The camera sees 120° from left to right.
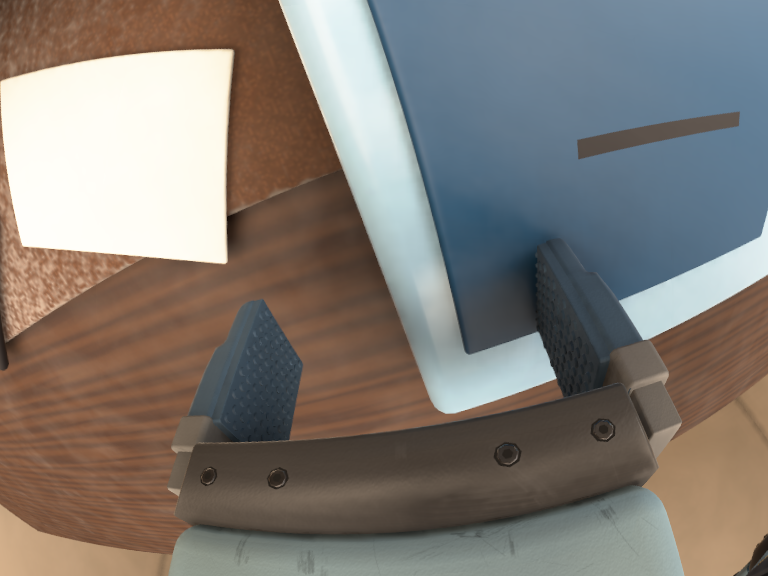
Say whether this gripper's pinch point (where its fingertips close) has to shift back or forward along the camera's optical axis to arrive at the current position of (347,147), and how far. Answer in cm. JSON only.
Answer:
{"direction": "back", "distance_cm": 3.9}

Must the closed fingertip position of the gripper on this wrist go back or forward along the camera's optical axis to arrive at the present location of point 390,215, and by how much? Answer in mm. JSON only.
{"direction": "back", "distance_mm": 29}

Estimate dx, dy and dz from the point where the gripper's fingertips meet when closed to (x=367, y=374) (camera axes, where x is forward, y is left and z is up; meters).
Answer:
(0.079, 0.017, -0.042)

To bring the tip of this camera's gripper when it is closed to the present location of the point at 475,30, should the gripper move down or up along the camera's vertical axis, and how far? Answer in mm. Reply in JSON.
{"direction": "up", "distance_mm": 69}

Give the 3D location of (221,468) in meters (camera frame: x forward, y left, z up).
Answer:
(0.067, 0.035, -0.039)

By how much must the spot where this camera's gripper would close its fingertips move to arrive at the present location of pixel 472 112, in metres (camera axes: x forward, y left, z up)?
(-0.048, -0.015, 0.052)

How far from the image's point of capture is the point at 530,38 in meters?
0.071

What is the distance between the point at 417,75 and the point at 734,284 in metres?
0.213

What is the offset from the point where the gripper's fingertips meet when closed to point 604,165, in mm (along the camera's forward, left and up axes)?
(-37, -60, 46)

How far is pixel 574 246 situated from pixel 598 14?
2.91 inches

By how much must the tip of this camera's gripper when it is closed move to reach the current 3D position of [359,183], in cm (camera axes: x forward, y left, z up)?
(-3.3, 1.4, 3.7)

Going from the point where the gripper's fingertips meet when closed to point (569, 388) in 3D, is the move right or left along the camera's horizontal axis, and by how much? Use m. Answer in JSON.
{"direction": "right", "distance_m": 0.047}

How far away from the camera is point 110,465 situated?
0.261m

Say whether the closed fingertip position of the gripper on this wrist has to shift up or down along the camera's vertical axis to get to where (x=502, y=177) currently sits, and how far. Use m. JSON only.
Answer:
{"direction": "up", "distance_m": 0.038}

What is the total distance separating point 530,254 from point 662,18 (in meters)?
0.090

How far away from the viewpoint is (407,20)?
0.068m

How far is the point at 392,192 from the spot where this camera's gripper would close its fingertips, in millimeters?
48

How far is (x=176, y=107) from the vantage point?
112mm

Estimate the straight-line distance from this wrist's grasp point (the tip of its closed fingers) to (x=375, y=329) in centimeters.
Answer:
6.4

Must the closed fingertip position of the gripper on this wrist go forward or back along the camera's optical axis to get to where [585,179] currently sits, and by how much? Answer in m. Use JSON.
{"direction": "back", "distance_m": 0.035}
